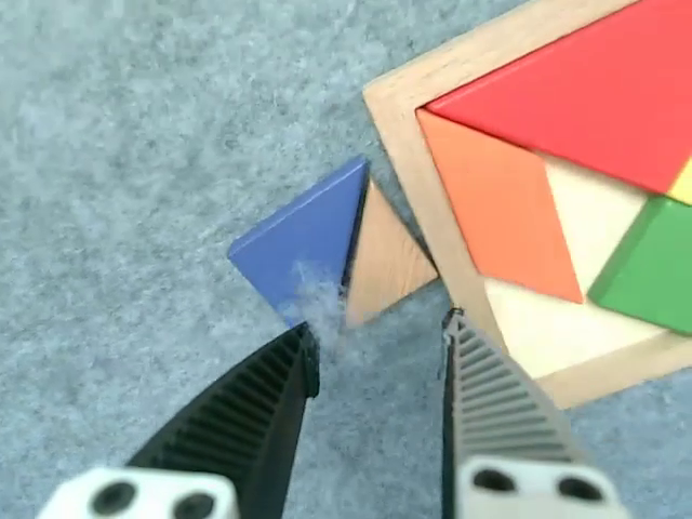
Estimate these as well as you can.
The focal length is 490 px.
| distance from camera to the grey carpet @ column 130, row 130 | 132 mm |
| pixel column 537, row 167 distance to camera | 129 mm |
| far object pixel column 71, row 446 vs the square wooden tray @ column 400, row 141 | Pixel column 71, row 446 |
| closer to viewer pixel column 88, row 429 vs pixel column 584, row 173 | Pixel column 584, row 173 |
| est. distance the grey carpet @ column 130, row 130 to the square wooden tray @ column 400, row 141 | 72 mm |
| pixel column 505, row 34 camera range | 114 mm |
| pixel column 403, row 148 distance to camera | 125 mm |
